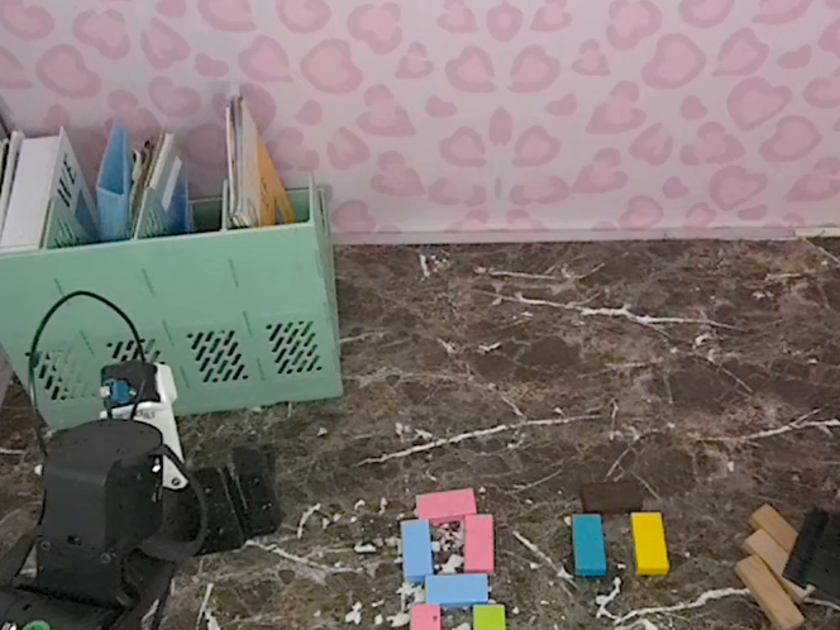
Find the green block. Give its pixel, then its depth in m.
(490, 624), 0.903 m
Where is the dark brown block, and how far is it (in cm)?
(599, 495), 99.3 cm
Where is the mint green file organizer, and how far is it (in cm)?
(243, 314), 95.4 cm
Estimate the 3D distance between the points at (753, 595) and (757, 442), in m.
0.182
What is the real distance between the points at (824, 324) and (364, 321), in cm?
55.7
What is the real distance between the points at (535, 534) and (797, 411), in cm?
33.8
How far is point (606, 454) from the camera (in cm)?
102.9
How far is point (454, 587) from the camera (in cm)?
92.2
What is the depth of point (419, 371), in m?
1.104
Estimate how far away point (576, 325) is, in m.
1.150
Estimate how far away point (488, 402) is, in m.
1.076
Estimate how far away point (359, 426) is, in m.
1.061
